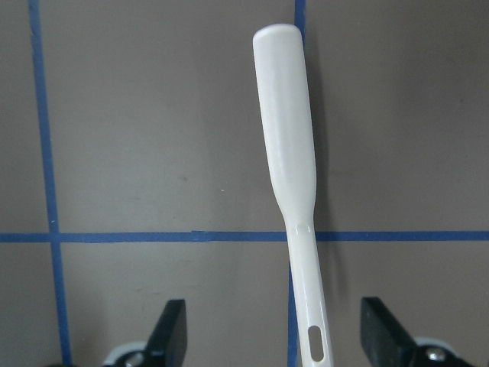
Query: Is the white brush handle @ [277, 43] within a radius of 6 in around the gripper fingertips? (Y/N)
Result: N.
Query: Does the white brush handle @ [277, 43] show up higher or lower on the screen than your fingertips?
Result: Higher.
